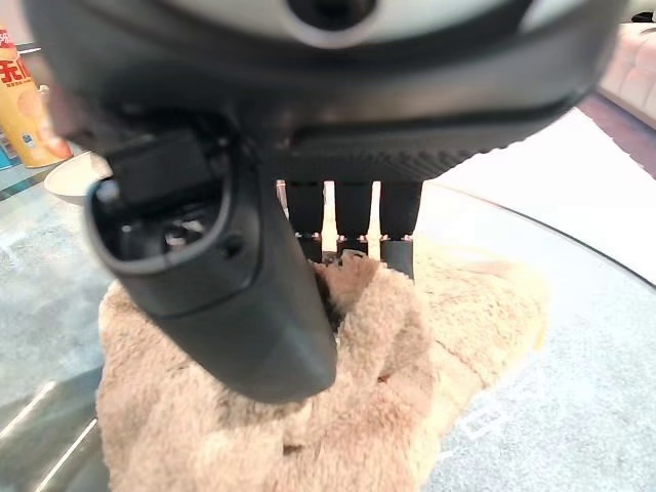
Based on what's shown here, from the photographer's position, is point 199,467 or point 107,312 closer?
point 199,467

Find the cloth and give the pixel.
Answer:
(482, 306)

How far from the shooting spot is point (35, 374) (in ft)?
0.62

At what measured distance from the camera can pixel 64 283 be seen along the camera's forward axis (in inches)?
10.18

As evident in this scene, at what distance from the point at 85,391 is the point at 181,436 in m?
0.12

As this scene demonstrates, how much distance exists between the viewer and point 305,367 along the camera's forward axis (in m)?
0.08

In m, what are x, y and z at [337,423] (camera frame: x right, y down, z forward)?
(0.004, 0.052, 0.096)

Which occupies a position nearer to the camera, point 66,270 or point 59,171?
point 66,270

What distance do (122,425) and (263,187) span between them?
99 millimetres

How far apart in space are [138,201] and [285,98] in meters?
0.03

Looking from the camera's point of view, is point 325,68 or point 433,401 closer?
point 325,68

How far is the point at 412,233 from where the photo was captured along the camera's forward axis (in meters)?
0.12

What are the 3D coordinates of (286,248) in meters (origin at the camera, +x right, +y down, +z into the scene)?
(-0.008, -0.002, 0.067)

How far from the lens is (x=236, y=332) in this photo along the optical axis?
0.06m

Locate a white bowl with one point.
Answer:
(77, 173)

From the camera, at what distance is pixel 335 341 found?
91 millimetres

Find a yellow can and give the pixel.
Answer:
(25,104)

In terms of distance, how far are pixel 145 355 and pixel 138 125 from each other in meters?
0.09

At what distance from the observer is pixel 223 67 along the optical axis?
0.05m

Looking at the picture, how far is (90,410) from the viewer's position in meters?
0.17
